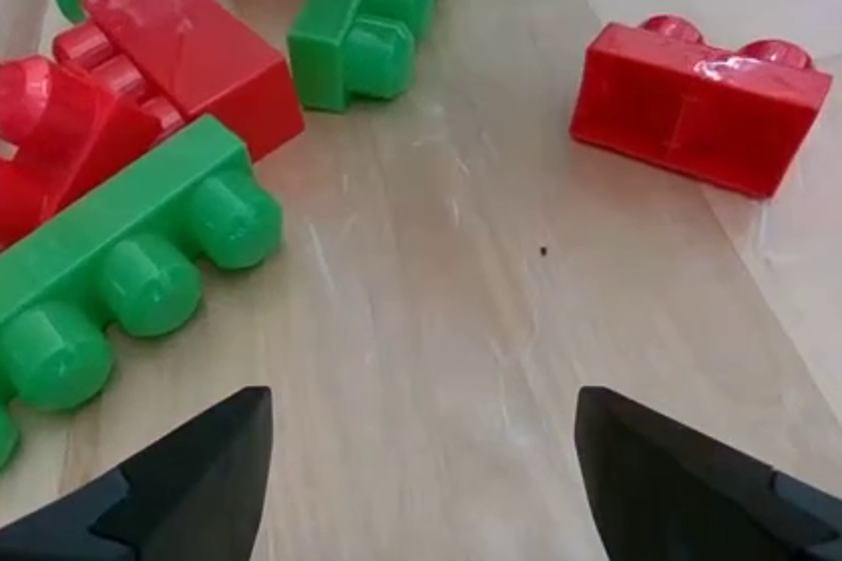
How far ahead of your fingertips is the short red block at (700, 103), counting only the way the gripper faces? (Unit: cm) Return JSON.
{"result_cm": 10.1}
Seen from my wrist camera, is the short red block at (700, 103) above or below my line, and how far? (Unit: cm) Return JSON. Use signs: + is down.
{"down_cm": -4.3}
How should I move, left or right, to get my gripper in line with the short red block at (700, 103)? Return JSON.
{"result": "right"}
